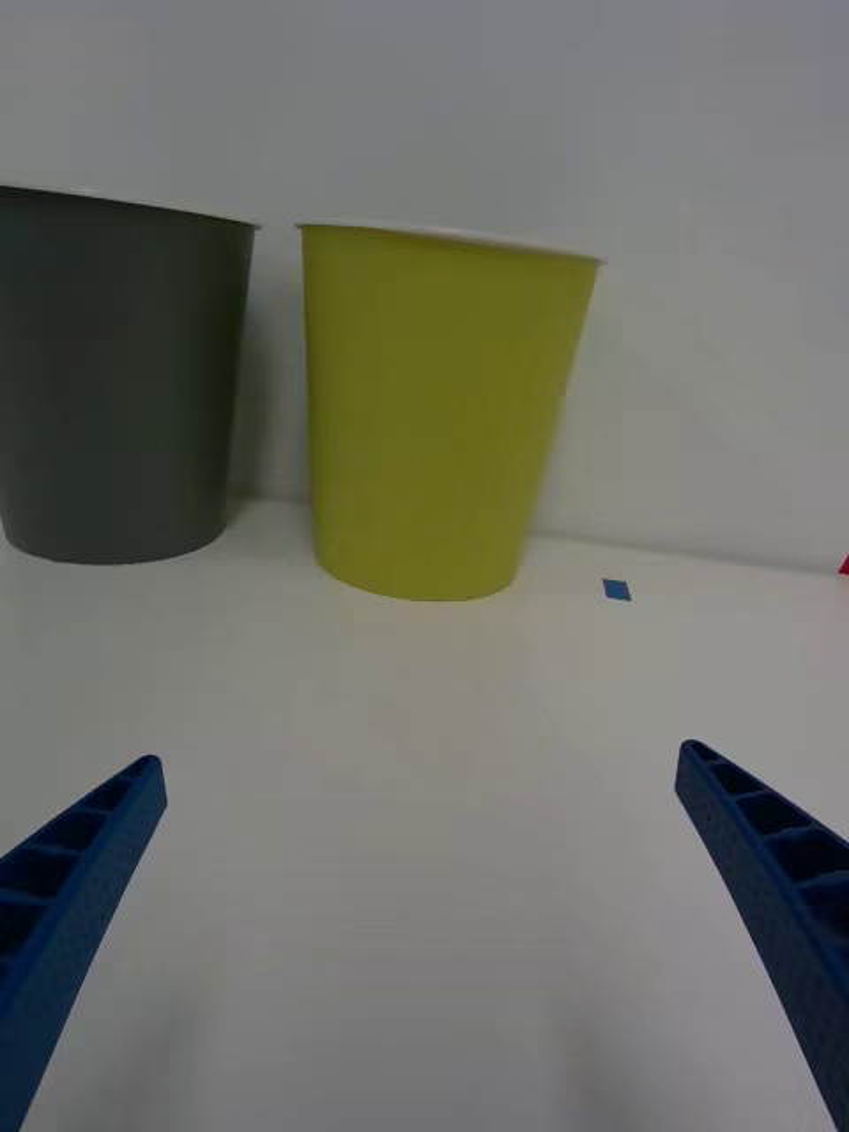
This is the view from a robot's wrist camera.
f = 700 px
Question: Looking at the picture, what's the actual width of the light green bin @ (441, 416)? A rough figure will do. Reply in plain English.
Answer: I'd put it at 170 mm.

